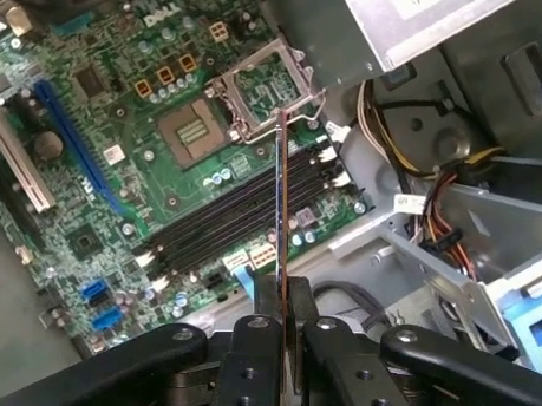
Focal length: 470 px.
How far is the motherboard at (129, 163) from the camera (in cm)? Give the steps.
Actual size ≈ 24.9 cm
Opposite edges: (5, 231), (305, 67)
Apparent size = sqrt((305 - 5)^2 + (231 - 67)^2) = 342 px
Distance = focal length * actual size / apparent size = 470 * 24.9 / 342 = 34.2 cm
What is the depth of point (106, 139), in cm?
34.1
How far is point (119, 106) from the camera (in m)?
0.339
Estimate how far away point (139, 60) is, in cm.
33.7
